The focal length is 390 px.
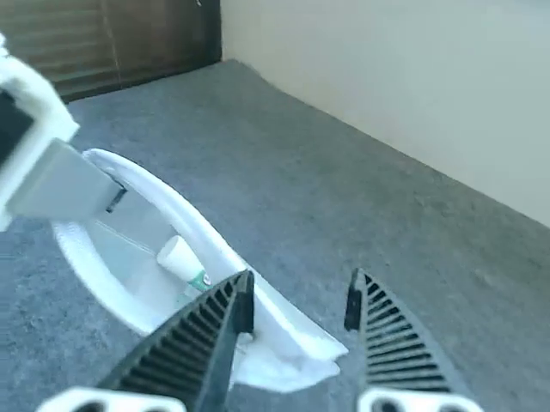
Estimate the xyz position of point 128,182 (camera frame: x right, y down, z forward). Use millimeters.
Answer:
(-62, -10, 154)

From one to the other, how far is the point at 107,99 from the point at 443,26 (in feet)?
1.562

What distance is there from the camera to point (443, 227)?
0.412m

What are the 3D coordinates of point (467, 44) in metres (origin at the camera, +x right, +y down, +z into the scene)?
(0.192, -0.172, 0.410)

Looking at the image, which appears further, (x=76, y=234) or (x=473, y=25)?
(x=473, y=25)

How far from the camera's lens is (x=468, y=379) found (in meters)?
0.288

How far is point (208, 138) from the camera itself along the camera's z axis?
525 mm

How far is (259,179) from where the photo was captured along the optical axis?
0.461 meters

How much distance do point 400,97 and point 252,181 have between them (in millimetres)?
219

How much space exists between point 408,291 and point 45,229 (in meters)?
0.353

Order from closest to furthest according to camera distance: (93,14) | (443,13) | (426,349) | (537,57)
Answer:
1. (426,349)
2. (537,57)
3. (443,13)
4. (93,14)

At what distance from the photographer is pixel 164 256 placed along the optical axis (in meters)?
0.189

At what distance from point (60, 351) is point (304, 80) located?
48.6 cm

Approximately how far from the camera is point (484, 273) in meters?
0.368

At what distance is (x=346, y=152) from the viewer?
515 millimetres

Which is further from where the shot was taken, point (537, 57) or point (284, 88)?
point (284, 88)

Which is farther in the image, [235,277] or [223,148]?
[223,148]

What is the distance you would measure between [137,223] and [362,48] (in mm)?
432

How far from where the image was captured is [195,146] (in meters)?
0.509

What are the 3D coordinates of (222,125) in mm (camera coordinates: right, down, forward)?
(-90, -115, 552)

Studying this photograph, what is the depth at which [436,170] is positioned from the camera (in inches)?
19.42

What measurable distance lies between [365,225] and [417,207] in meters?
0.071

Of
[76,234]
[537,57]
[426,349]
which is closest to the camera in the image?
[426,349]
